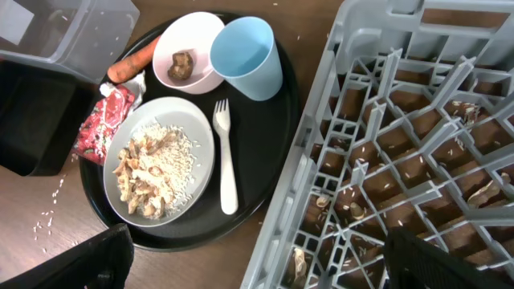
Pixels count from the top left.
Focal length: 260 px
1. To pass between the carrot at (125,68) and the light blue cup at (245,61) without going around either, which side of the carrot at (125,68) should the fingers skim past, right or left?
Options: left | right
right
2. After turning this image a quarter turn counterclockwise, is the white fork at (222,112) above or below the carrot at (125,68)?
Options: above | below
above
